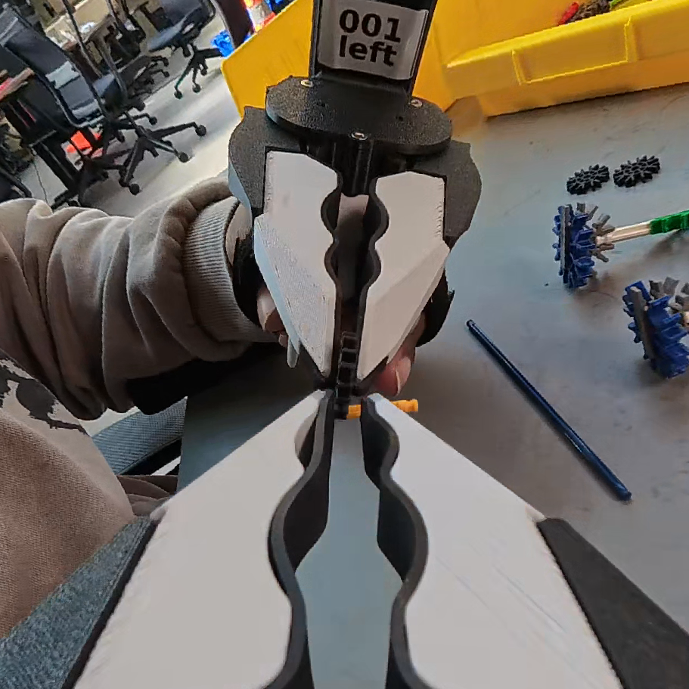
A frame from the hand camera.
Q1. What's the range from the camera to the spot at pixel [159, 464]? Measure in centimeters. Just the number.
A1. 51.3

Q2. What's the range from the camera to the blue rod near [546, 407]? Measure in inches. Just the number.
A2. 9.8

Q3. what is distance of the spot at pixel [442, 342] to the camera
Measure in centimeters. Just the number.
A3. 32.4

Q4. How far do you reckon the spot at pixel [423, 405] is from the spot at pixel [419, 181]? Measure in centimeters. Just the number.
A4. 10.6

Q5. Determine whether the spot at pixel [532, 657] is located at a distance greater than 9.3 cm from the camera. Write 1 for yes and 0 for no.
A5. 0

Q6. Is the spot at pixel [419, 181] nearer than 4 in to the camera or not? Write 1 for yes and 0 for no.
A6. 0

